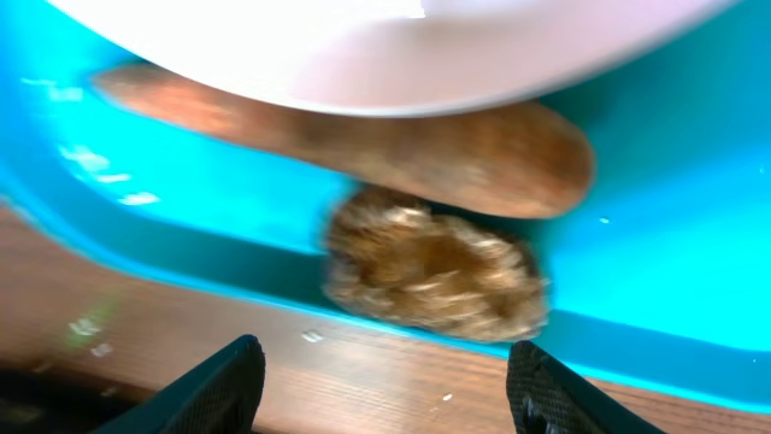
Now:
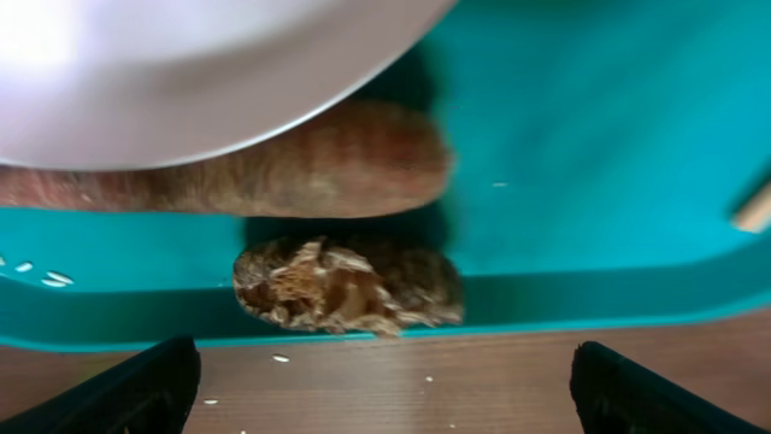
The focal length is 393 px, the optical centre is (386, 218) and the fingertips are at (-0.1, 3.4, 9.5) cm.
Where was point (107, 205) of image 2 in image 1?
[243, 137]
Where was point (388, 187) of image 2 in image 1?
[536, 190]
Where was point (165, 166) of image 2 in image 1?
[339, 114]
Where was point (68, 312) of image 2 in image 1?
[139, 232]
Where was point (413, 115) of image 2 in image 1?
[575, 129]
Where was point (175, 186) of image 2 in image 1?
[324, 135]
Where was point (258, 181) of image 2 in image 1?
[415, 151]
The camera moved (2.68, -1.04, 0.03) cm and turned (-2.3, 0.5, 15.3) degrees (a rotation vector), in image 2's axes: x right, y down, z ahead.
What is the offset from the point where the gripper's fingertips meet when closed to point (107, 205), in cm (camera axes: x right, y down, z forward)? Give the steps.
In image 1: (243, 137)
Lens distortion: small
Corrected for the turn = (243, 137) rotated by (2.3, -0.5, -15.3) degrees = (219, 162)
Parallax in x = 219 - 107 = 112 px
Pixels from centre = 219 - 386 = -167 px
Depth = (focal length * move right - pixels from centre * move ahead) / parallax = (393 * 2.68 - (-167) * 0.03) / 112 = (1053.24 - (-5.01)) / 112 = 1058.25 / 112 = 9.4 cm
Right of the camera = (x - centre x) * depth / focal length = (107 - 386) * 9.4 / 393 = -6.7 cm
Down from the camera = (y - centre y) * depth / focal length = (205 - 218) * 9.4 / 393 = -0.3 cm
Offset = (right, down, depth) - fingertips = (-6.7, -0.3, 9.4) - (-0.1, 3.4, 9.5) = (-6.6, -3.7, -0.1) cm
Between the fingers? no
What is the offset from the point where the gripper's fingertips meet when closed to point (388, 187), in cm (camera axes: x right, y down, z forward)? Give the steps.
In image 1: (536, 190)
Lens distortion: small
Corrected for the turn = (536, 190) rotated by (2.3, -0.5, -15.3) degrees = (518, 136)
Parallax in x = 518 - 388 = 130 px
Pixels from centre = 518 - 386 = 132 px
Depth = (focal length * move right - pixels from centre * move ahead) / parallax = (393 * 2.68 - 132 * 0.03) / 130 = (1053.24 - 3.96) / 130 = 1049.28 / 130 = 8.1 cm
Right of the camera = (x - centre x) * depth / focal length = (388 - 386) * 8.1 / 393 = 0.0 cm
Down from the camera = (y - centre y) * depth / focal length = (187 - 218) * 8.1 / 393 = -0.6 cm
Offset = (right, down, depth) - fingertips = (0.0, -0.6, 8.1) - (-0.1, 3.4, 9.5) = (0.1, -4.0, -1.4) cm
Between the fingers? no
